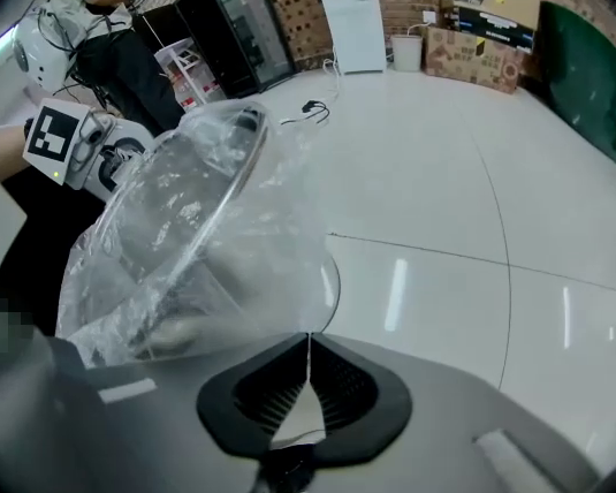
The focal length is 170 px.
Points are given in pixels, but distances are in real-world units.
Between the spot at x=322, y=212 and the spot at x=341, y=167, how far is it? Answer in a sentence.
My estimate is 162 millimeters.
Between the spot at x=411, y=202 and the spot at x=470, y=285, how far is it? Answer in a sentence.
My estimate is 216 millimeters.
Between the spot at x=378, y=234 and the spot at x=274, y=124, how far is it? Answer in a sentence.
My estimate is 719 millimeters.
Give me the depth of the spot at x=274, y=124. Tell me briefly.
711 millimeters or so.
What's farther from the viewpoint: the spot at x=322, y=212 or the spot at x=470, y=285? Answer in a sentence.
The spot at x=322, y=212 is more distant.
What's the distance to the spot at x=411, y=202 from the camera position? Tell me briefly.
358 millimeters.
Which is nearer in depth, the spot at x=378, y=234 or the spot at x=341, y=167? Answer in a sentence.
The spot at x=378, y=234 is nearer the lens.
